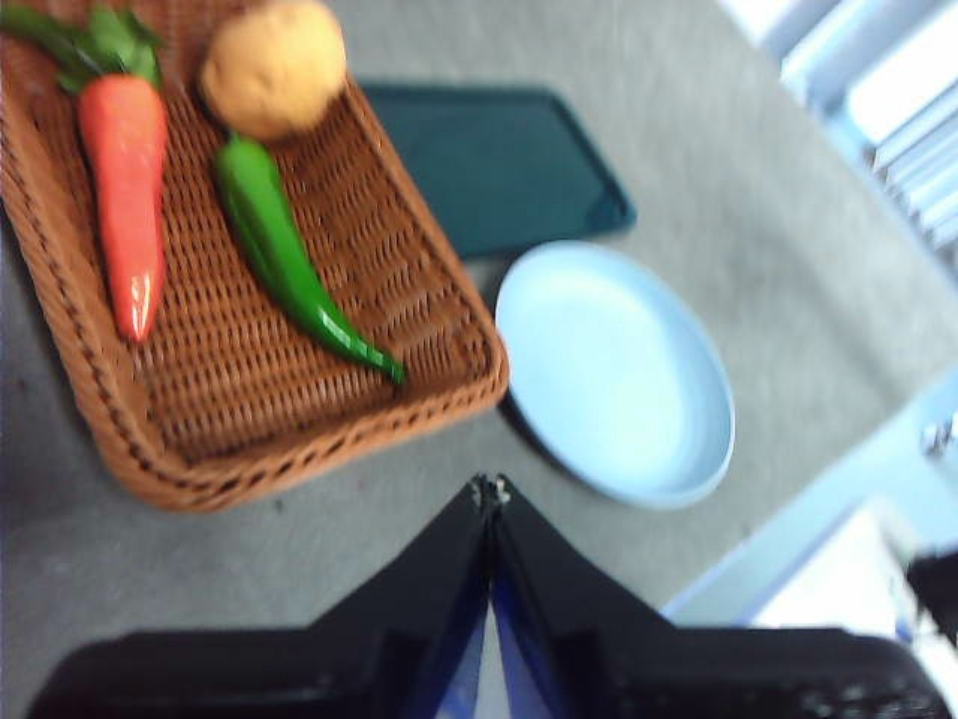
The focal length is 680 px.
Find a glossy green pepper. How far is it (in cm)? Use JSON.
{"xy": [288, 255], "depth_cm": 35.5}
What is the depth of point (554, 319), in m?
0.486
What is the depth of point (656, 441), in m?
0.477
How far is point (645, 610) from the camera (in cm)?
8.2
